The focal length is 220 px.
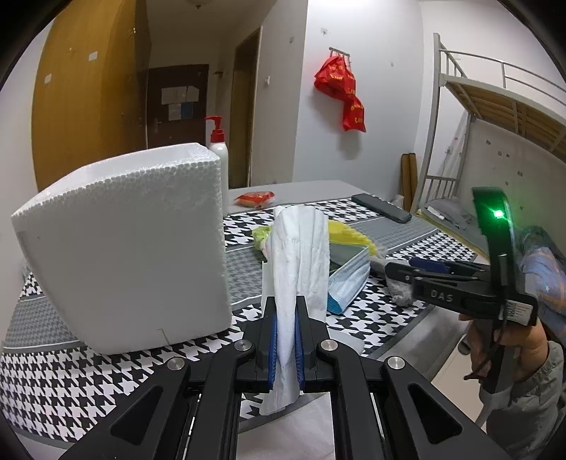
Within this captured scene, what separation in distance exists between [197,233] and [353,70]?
6.014 ft

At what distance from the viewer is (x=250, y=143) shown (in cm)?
203.7

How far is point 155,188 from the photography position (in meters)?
0.110

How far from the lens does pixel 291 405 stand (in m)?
0.143

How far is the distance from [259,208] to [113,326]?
1.235ft

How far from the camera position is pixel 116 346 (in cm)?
14.5

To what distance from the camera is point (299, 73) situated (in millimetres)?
1128

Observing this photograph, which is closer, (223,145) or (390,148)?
(223,145)

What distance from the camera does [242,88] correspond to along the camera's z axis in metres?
2.177

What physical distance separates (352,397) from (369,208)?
1.756 ft

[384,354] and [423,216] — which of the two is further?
[423,216]

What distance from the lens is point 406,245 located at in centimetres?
38.0

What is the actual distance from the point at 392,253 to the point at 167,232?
351 millimetres

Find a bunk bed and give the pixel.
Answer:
(495,116)

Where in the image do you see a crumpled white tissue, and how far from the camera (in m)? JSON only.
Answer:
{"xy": [300, 255], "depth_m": 0.137}

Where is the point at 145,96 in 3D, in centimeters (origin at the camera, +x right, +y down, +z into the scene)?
(-219.5, -236.2, 228.0)

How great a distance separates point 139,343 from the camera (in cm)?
15.7

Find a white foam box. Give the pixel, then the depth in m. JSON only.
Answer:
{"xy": [134, 247], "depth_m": 0.119}

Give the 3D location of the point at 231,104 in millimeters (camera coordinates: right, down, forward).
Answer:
(-690, -1831, 2320)

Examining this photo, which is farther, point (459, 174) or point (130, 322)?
point (459, 174)
